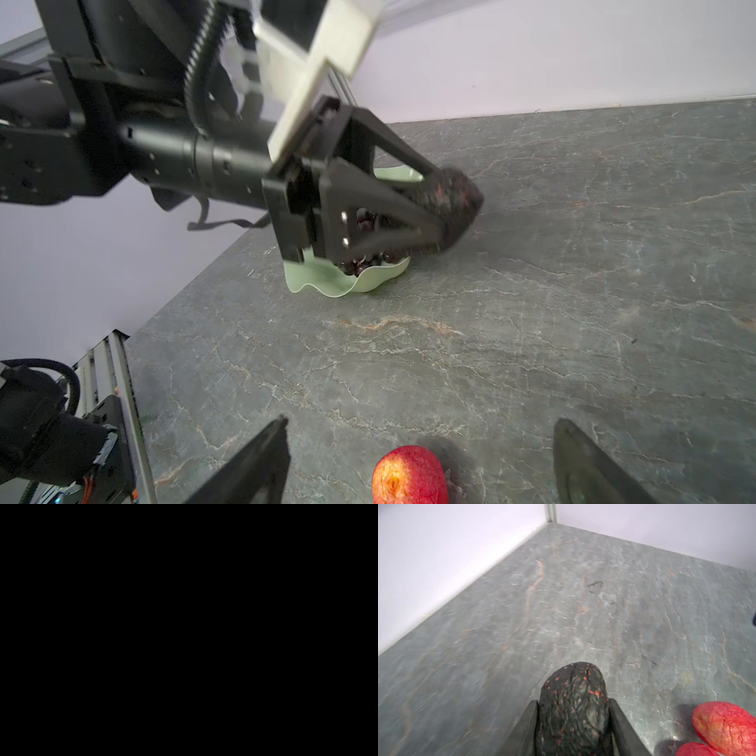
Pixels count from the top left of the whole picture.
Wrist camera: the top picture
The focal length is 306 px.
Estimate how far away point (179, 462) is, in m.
0.340
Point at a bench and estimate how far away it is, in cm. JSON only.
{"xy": [592, 283], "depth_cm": 28.7}
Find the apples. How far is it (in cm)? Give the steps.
Pixel: (411, 491)
Opposite edges: (373, 499), (447, 489)
Span in pixels = sqrt((447 - 373)**2 + (499 - 489)**2) = 75 px
Actual span ~ 4.9 cm
Distance from the camera = focal length * actual span / span in pixels = 306 * 4.9 / 75 = 20.0 cm
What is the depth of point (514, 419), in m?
0.240
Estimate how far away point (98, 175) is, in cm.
17.6
